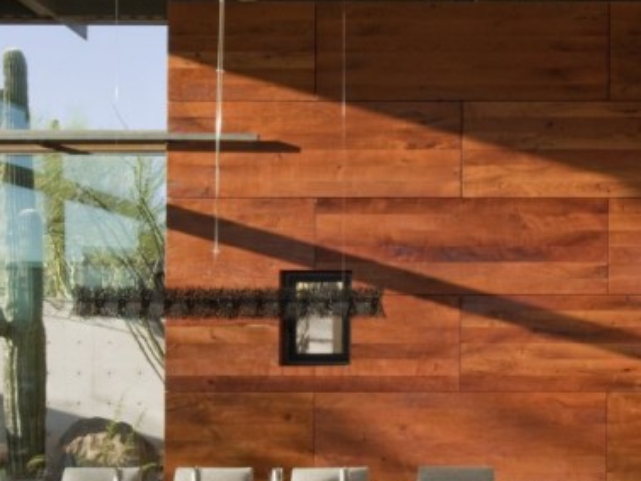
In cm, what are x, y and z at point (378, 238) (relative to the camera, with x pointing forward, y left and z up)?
(777, -38, 1)

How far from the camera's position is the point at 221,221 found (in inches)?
307

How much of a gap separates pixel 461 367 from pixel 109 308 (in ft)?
9.66

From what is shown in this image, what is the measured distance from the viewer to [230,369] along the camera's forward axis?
7.75m

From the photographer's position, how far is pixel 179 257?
780cm

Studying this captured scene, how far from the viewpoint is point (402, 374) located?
770 centimetres

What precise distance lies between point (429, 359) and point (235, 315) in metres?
2.17

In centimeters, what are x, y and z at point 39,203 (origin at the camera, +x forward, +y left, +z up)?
(830, 198, 26)

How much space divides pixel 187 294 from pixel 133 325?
251 cm

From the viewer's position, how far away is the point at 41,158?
8.28 metres

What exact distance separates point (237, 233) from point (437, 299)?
1389 millimetres

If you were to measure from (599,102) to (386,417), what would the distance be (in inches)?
97.2

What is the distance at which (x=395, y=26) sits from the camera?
790 centimetres

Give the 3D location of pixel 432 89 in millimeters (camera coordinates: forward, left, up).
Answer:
(7850, -731, 981)

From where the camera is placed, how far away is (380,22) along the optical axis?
7.90 meters

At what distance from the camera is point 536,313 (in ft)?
25.3

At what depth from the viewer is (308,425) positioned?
25.3ft

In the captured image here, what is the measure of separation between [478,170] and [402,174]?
497 mm
